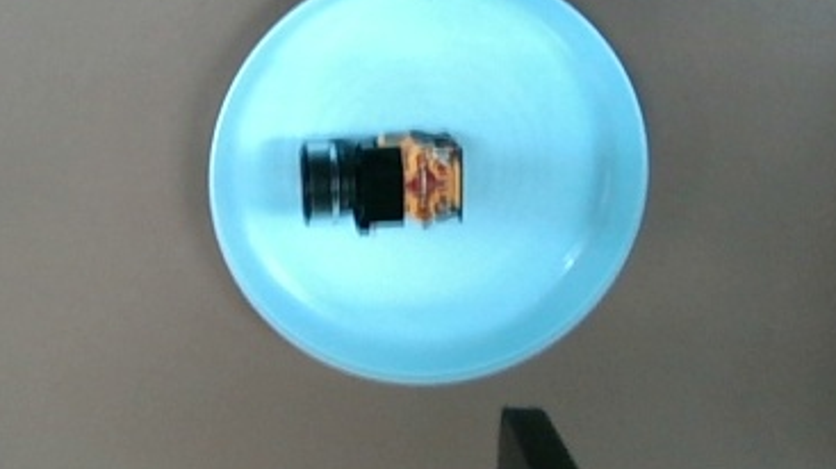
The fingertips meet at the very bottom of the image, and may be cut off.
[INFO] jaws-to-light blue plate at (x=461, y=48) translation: Right by 8.1 centimeters, up by 7.4 centimeters and forward by 21.8 centimeters.
